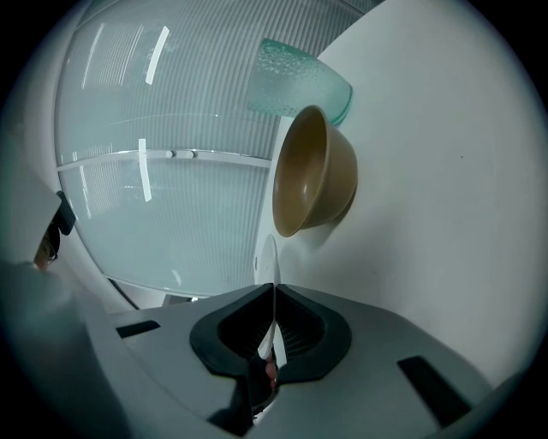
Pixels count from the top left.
### Which of the spot at pixel (173,138) or the spot at pixel (301,157) is the shorter distance from the camera?
1. the spot at pixel (301,157)
2. the spot at pixel (173,138)
1. the spot at pixel (301,157)

### What depth does the camera see the bowl near (312,171) at?
1. 78 millimetres
2. 158 millimetres
3. 19 millimetres
4. 39 millimetres
2. 158 millimetres

### Which would the camera see as farther away: the spot at pixel (198,108) or the spot at pixel (226,204)?
1. the spot at pixel (198,108)
2. the spot at pixel (226,204)
2. the spot at pixel (226,204)

